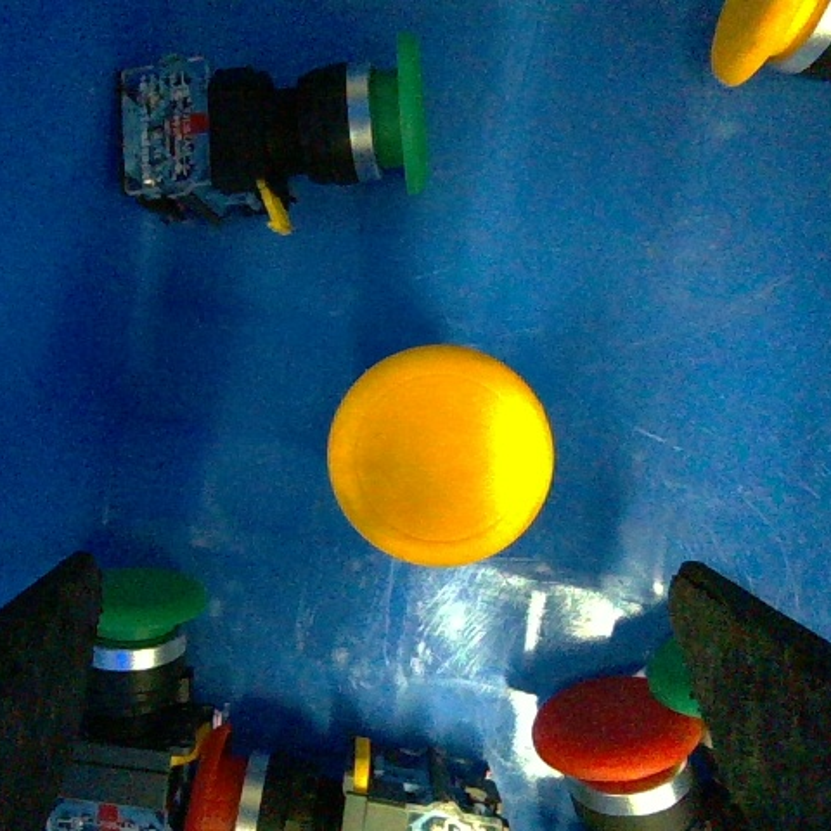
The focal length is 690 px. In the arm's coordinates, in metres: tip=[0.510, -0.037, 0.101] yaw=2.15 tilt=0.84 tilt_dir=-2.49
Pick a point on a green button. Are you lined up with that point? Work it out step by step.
Green button: pixel (279, 130)
Spot straight below the gripper: (364, 608)
Error right in the image ≈ -0.021 m
Error up in the image ≈ 0.107 m
Image right, in the arm's axes = (cos(yaw), sin(yaw)) = (cos(2.15), sin(2.15)) = (-0.547, 0.837)
Image up, in the arm's axes = (-sin(yaw), cos(yaw)) = (-0.837, -0.547)
Move = error right * image right + error up * image up = -0.021 * (-0.547, 0.837) + 0.107 * (-0.837, -0.547) = (-0.078, -0.076) m
Target = tip + move = (0.510, -0.037) + (-0.078, -0.076) = (0.432, -0.113) m
Length of the move = sqrt((-0.078)^2 + (-0.076)^2) = 0.109 m
Lined up (within 0.02 m)? 0.109 >= 0.02, so no
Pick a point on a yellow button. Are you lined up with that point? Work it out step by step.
Yellow button: pixel (440, 456)
Spot straight below the gripper: (364, 608)
Error right in the image ≈ 0.011 m
Error up in the image ≈ 0.019 m
Image right, in the arm's axes = (cos(yaw), sin(yaw)) = (cos(2.15), sin(2.15)) = (-0.547, 0.837)
Image up, in the arm's axes = (-sin(yaw), cos(yaw)) = (-0.837, -0.547)
Move = error right * image right + error up * image up = 0.011 * (-0.547, 0.837) + 0.019 * (-0.837, -0.547) = (-0.022, -0.001) m
Target = tip + move = (0.510, -0.037) + (-0.022, -0.001) = (0.488, -0.038) m
Length of the move = sqrt((-0.022)^2 + (-0.001)^2) = 0.022 m
Lined up (within 0.02 m)? 0.022 >= 0.02, so no
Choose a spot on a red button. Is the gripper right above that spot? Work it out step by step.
Red button: pixel (618, 727)
Spot straight below the gripper: (364, 608)
Error right in the image ≈ 0.059 m
Error up in the image ≈ -0.028 m
Image right, in the arm's axes = (cos(yaw), sin(yaw)) = (cos(2.15), sin(2.15)) = (-0.547, 0.837)
Image up, in the arm's axes = (-sin(yaw), cos(yaw)) = (-0.837, -0.547)
Move = error right * image right + error up * image up = 0.059 * (-0.547, 0.837) + (-0.028) * (-0.837, -0.547) = (-0.009, 0.065) m
Target = tip + move = (0.510, -0.037) + (-0.009, 0.065) = (0.501, 0.028) m
Length of the move = sqrt((-0.009)^2 + 0.065^2) = 0.066 m
Lined up (within 0.02 m)? 0.066 >= 0.02, so no
